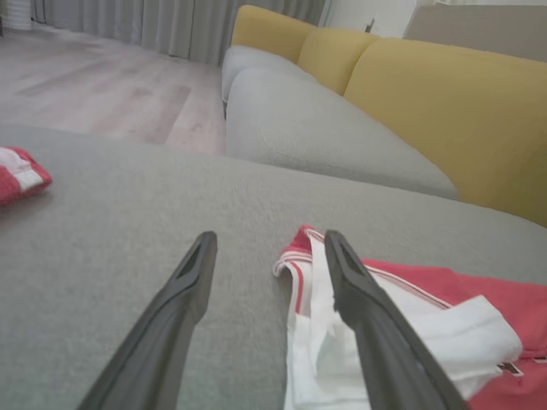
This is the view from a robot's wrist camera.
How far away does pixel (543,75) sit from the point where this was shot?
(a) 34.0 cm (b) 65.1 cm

(b) 65.1 cm

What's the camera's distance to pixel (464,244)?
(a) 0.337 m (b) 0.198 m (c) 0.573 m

(a) 0.337 m

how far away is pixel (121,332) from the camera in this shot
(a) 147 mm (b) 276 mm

(a) 147 mm

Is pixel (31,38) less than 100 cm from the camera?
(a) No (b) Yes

(a) No

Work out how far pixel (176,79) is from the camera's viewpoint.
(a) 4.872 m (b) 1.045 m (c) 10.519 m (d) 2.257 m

(d) 2.257 m

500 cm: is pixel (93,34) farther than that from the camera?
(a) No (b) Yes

(a) No

